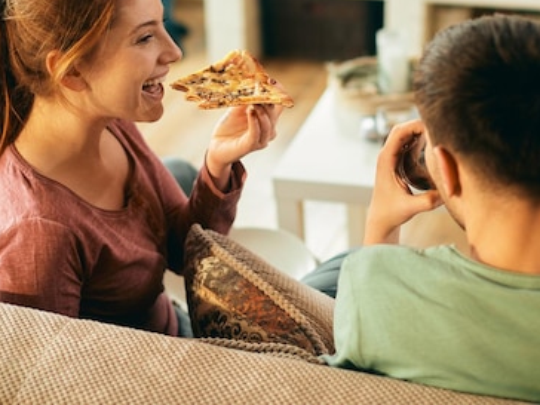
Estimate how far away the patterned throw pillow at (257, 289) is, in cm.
145.0
